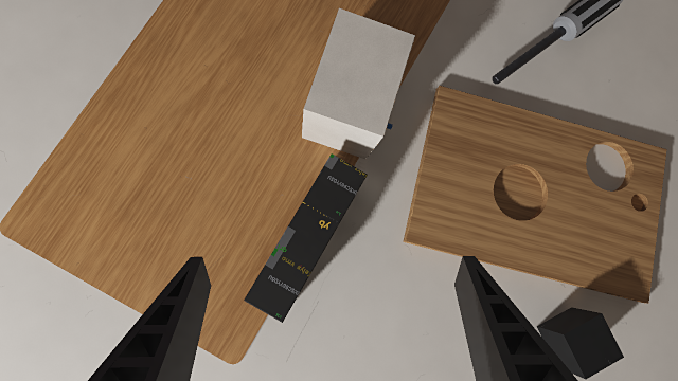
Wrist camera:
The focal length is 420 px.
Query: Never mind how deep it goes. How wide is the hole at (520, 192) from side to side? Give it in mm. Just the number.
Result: 49
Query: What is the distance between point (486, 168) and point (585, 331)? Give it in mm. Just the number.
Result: 145
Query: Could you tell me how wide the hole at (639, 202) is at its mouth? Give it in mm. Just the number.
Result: 16
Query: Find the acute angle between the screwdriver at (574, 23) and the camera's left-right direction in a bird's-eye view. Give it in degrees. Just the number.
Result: 37
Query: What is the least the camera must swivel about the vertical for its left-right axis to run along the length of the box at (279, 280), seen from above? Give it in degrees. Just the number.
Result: 60
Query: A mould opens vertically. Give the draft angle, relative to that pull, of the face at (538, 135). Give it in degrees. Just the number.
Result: 90
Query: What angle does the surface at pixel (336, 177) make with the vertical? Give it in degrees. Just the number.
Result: 90
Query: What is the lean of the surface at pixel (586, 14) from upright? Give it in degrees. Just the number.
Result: 83
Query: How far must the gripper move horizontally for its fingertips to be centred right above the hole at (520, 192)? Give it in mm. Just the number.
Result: 188
